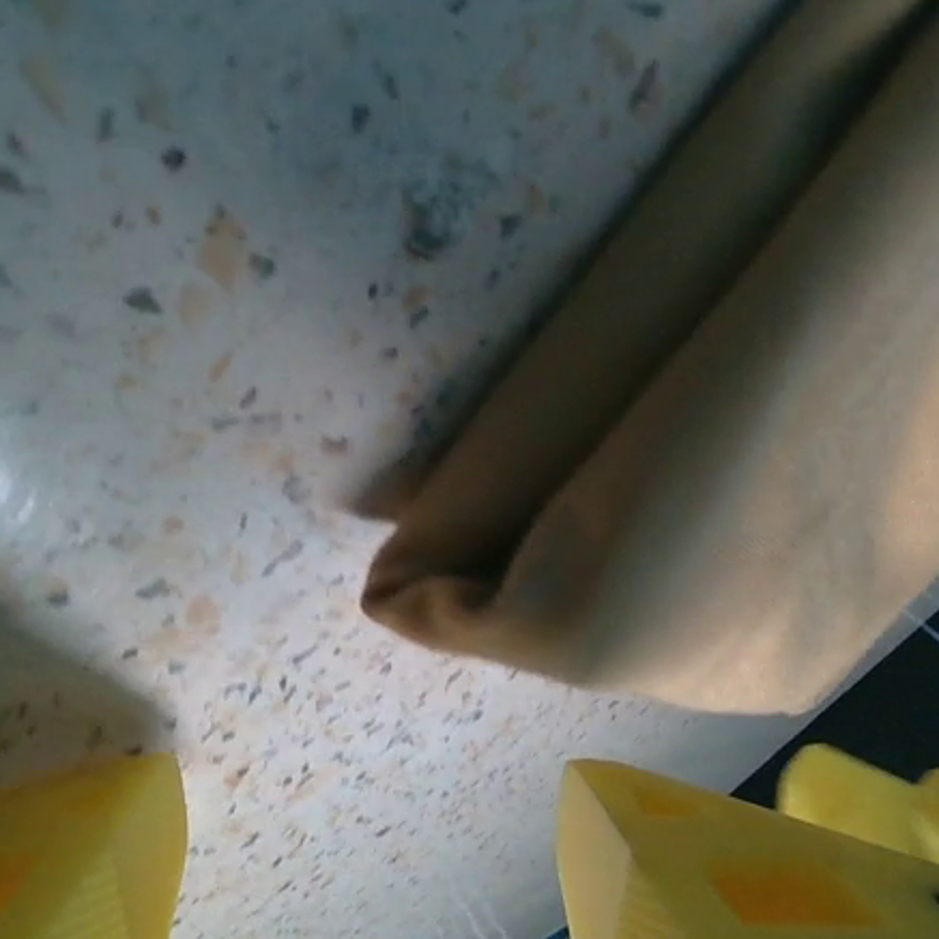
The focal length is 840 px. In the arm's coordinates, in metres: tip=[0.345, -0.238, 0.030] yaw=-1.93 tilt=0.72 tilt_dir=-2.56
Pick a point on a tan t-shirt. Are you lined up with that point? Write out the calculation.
Tan t-shirt: at (746, 452)
Spot straight below the gripper: (290, 688)
Offset right in the picture ≈ 0.039 m
Offset up in the picture ≈ 0.036 m
Picture right, in the arm's axes = (cos(yaw), sin(yaw)) = (cos(-1.93), sin(-1.93)) = (-0.352, -0.936)
Picture up, in the arm's axes = (-sin(yaw), cos(yaw)) = (0.936, -0.352)
Move = offset right · picture right + offset up · picture up = 0.039 · (-0.352, -0.936) + 0.036 · (0.936, -0.352) = (0.020, -0.049) m
Target = tip + move = (0.345, -0.238) + (0.020, -0.049) = (0.365, -0.287) m
Length of the move = √(0.020² + (-0.049)²) = 0.053 m
Lined up (within 0.02 m)? 0.053 ≥ 0.02, so no
